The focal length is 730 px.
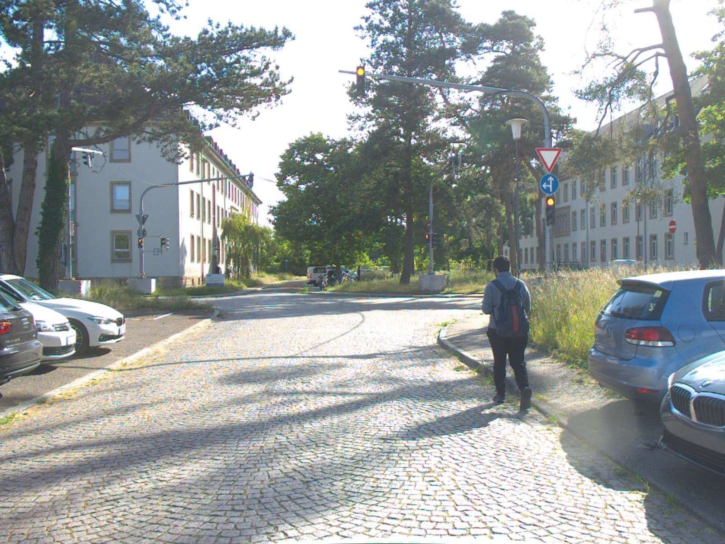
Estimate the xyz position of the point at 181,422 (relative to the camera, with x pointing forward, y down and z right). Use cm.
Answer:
(768, 149, -188)

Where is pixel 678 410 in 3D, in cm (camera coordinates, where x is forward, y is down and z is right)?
(533, 98, 232)

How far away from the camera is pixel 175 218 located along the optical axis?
54378 millimetres

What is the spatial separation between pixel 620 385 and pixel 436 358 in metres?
5.80

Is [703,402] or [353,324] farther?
[353,324]

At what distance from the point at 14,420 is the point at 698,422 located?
23.4 ft

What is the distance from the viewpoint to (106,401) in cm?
935

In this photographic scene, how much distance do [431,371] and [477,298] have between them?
25.2m

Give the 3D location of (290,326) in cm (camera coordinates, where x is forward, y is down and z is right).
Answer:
(2052, 144, -201)

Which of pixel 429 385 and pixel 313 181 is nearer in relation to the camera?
pixel 429 385

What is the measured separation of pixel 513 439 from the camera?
6801 millimetres

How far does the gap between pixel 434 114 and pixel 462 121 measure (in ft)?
6.18

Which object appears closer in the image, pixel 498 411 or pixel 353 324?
pixel 498 411

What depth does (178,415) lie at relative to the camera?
8147mm

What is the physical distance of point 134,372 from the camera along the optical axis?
12.5 metres

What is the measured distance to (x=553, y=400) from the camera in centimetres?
891

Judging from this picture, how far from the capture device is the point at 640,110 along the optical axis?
26.9 meters

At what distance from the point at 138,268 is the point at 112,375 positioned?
4396cm

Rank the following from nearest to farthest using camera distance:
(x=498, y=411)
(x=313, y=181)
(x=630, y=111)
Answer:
1. (x=498, y=411)
2. (x=630, y=111)
3. (x=313, y=181)

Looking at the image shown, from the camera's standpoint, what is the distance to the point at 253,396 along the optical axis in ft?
29.9

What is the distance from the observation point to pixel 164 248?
45.5m

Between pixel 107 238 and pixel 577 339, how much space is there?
158 feet

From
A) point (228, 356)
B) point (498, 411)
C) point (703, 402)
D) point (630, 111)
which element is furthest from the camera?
point (630, 111)
